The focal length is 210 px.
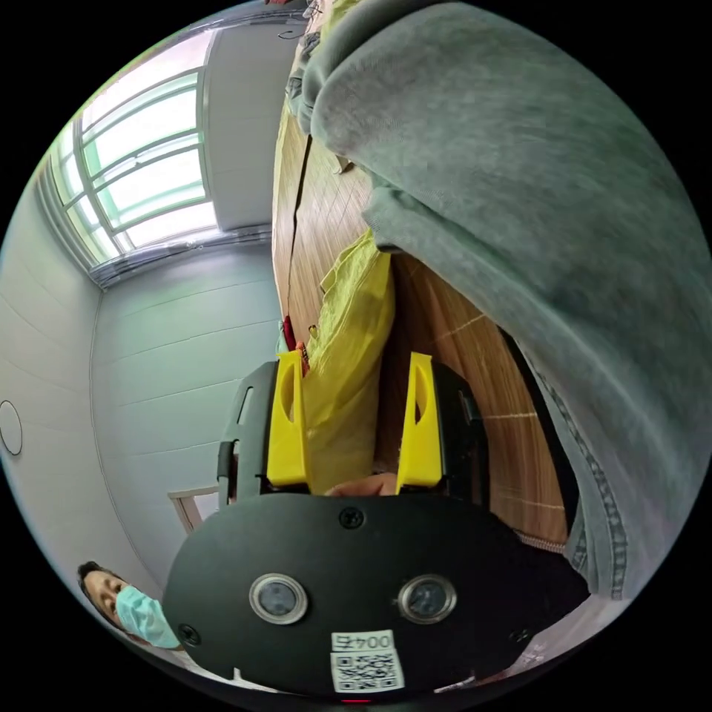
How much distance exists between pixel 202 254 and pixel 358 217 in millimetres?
2906

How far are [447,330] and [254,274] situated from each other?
8.683 ft

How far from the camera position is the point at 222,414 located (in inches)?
69.49

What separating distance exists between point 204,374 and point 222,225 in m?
1.760

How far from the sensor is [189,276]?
6.236ft

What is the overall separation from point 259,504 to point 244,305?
248.7cm

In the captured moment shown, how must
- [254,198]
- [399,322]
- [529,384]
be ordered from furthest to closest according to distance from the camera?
[254,198], [399,322], [529,384]

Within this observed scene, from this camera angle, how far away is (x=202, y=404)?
171.0cm

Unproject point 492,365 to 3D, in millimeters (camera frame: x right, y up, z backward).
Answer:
(92, -2, -125)

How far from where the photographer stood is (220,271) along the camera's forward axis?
2060 millimetres

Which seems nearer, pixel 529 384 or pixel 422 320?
pixel 529 384

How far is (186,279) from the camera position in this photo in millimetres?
1881

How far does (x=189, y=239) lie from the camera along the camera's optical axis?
1.747 metres

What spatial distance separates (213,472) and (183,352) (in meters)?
1.272

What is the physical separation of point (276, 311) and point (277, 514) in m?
2.406

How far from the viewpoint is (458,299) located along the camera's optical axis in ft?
0.464

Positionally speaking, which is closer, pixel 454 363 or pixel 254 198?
pixel 454 363

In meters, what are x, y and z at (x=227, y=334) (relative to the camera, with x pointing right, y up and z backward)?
(-1.406, 0.292, -1.954)

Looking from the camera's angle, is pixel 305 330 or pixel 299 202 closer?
pixel 299 202

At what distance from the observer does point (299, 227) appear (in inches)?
22.75

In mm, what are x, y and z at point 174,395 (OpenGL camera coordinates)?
(-1897, -346, -1618)

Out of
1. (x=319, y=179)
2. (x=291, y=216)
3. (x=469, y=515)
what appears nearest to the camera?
(x=469, y=515)

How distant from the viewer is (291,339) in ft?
3.973
